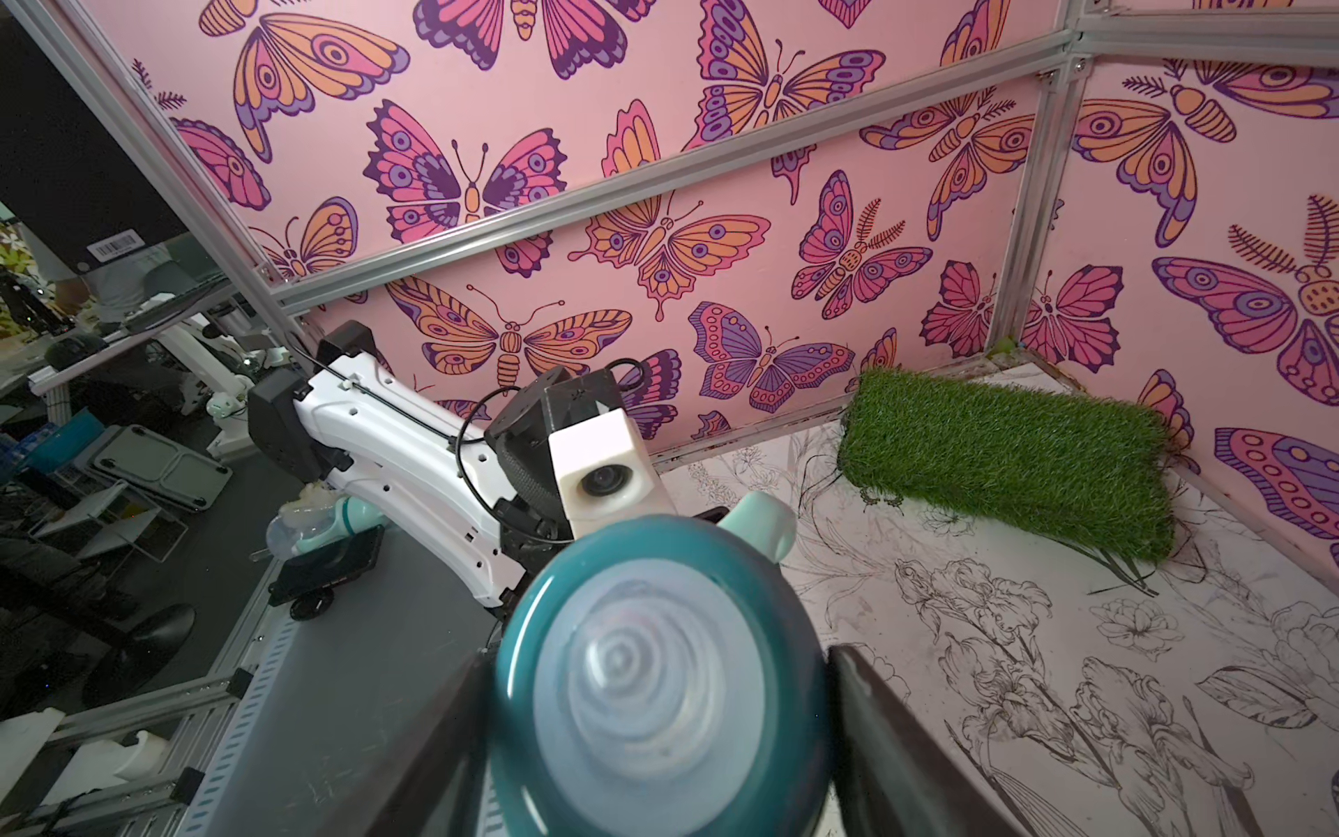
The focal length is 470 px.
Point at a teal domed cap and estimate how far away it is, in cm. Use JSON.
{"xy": [657, 722], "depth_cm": 7.2}
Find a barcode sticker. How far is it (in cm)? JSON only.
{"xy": [123, 242], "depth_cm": 62.5}
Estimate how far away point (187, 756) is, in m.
0.604
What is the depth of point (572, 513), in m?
0.174
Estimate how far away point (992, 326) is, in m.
0.786
